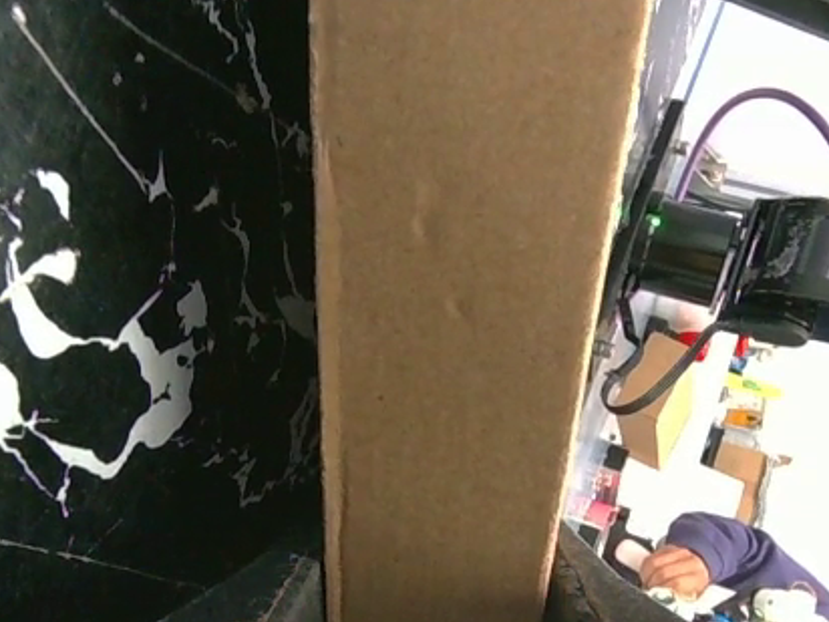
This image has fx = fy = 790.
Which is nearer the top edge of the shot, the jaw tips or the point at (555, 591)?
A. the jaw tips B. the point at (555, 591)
A
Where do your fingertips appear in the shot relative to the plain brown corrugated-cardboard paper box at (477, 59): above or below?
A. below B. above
A
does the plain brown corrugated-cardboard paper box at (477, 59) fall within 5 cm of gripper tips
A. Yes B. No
B
